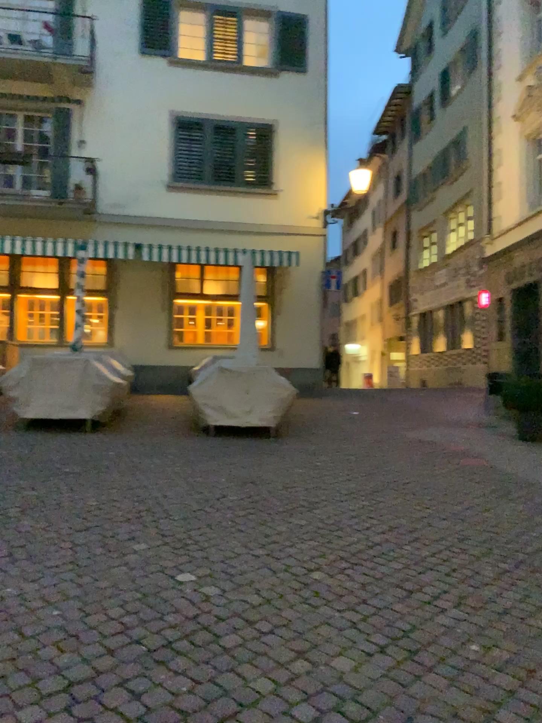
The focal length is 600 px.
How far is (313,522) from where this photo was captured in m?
4.35

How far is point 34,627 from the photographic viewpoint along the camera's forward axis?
8.84 feet

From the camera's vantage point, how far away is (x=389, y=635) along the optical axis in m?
2.78

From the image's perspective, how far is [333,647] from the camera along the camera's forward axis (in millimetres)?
2660

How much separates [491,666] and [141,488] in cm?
306

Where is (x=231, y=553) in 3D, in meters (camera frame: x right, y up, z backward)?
(-0.24, -1.23, -3.68)

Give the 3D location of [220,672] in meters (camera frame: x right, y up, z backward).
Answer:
(-0.20, -1.28, -2.42)

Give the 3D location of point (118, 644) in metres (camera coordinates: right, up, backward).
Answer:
(-0.66, -1.26, -2.60)

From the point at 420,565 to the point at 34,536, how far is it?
7.88 feet

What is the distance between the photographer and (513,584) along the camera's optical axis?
339 centimetres

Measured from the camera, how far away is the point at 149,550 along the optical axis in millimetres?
3643

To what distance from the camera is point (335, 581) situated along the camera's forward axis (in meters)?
3.35

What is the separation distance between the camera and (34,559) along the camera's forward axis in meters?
3.43

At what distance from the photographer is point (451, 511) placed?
472 cm
